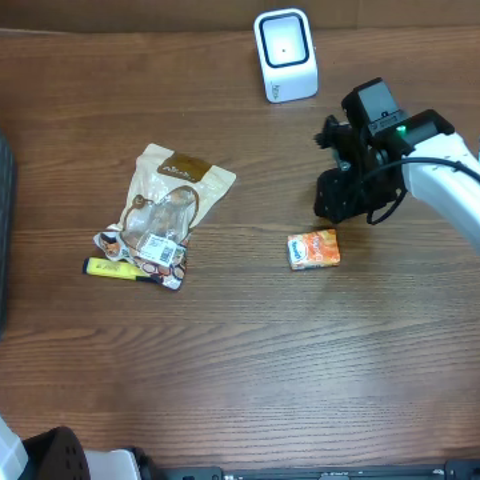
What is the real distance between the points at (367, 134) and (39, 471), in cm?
49.8
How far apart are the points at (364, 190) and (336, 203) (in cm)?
4.3
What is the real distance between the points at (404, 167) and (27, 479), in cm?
43.5
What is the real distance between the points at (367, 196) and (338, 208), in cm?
4.1
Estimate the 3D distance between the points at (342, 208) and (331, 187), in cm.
3.1
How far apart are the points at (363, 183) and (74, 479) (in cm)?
46.9
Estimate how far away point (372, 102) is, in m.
0.707
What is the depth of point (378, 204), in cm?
81.8
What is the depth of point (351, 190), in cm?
78.9
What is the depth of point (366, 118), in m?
0.721
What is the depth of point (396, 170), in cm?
64.9
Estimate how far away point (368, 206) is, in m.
0.810
